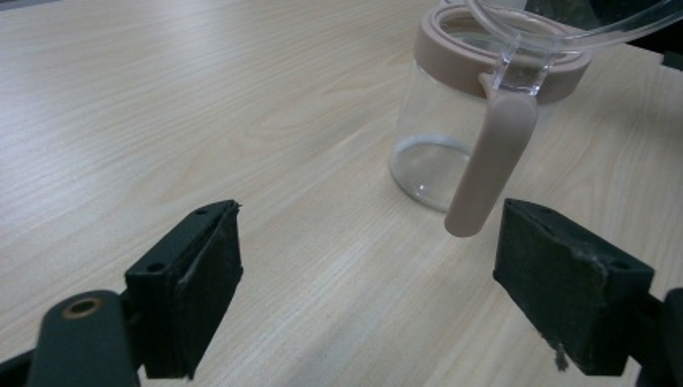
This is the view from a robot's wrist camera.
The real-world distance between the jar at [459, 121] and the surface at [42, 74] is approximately 0.32 m.
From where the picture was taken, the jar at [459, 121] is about 0.17 m away.
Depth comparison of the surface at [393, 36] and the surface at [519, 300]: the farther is the surface at [393, 36].
